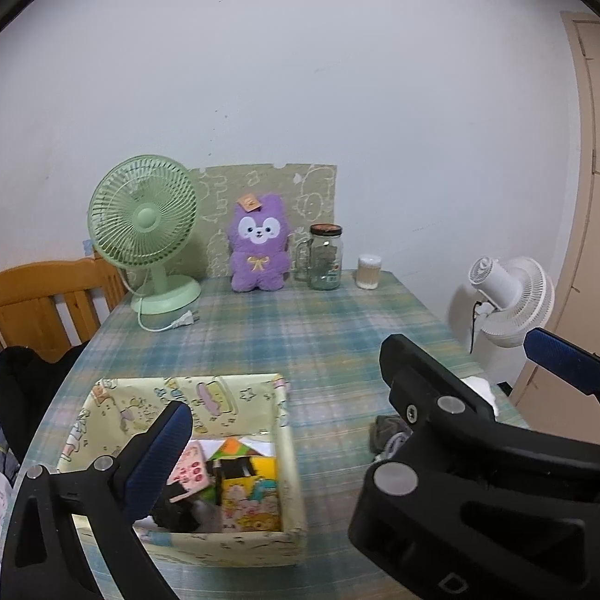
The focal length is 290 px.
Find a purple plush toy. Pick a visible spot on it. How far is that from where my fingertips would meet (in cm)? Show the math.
Where the fingertips would meet: at (306, 396), depth ≈ 13.1 cm
Purple plush toy: at (258, 234), depth ≈ 59.7 cm
Ahead = object depth − fingertip depth = 59.7 − 13.1 = 46.6 cm
Right of the fingertips ≈ -10.5 cm
Down from the fingertips ≈ -22.9 cm
Straight-line distance = √(ahead² + right² + down²) = √(46.6² + (-10.5)² + (-22.9)²) = 53.0 cm
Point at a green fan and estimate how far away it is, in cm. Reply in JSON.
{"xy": [143, 205], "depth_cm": 40.5}
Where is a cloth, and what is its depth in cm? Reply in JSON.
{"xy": [322, 340], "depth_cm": 48.2}
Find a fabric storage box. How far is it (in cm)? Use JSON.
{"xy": [230, 405], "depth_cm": 26.2}
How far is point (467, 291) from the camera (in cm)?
87.8
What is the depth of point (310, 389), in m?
0.38
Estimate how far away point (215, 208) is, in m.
0.63
